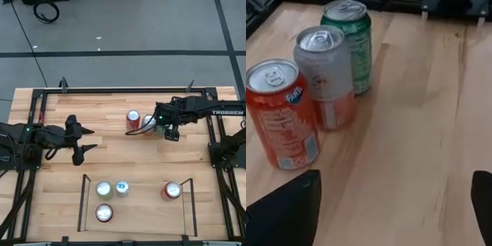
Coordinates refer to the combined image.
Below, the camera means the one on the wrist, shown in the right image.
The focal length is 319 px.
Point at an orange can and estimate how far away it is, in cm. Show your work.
Pixel: (281, 113)
Edge pixels: (255, 126), (313, 102)
Span in pixels = √((313 − 255)² + (126 − 102)²) = 63 px
Real span ≈ 6.4 cm
Distance from the camera = focal length × real span / span in pixels = 319 × 6.4 / 63 = 32.4 cm
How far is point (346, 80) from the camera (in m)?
0.377
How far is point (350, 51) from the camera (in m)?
0.401
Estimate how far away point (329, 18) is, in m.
0.386
